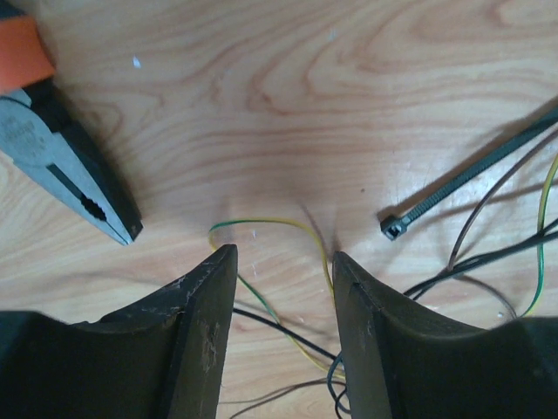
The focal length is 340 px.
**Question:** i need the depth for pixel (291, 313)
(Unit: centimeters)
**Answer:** 17.9 centimeters

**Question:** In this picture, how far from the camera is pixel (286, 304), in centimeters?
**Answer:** 17.5 centimeters

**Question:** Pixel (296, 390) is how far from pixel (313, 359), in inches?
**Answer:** 1.6 inches

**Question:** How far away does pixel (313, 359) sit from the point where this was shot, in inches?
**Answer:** 7.9 inches

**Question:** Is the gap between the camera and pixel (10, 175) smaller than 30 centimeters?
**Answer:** yes

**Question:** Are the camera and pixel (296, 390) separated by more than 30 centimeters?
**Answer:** no

